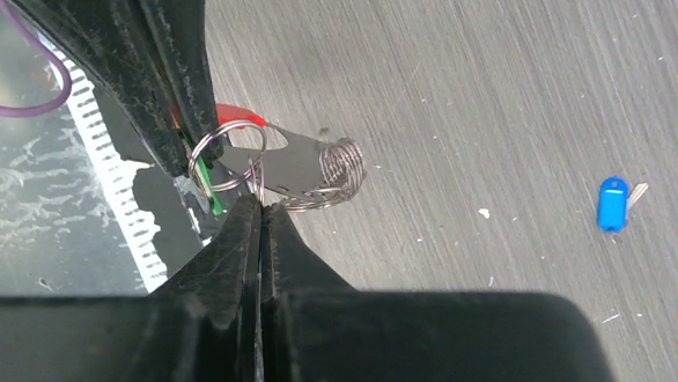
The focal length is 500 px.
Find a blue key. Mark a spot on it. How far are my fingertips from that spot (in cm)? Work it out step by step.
Where the fingertips would meet: pixel (261, 210), depth ≈ 14.9 cm
Blue key: pixel (613, 196), depth ≈ 43.7 cm
Forward = object depth - fingertip depth = 43.7 - 14.9 = 28.8 cm
Right of the fingertips ≈ 30.5 cm
Down from the fingertips ≈ 2.3 cm
Distance = √(forward² + right² + down²) = √(28.8² + 30.5² + 2.3²) = 42.0 cm
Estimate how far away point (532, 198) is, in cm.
44.7
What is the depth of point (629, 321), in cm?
45.4
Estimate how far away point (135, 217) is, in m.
0.469
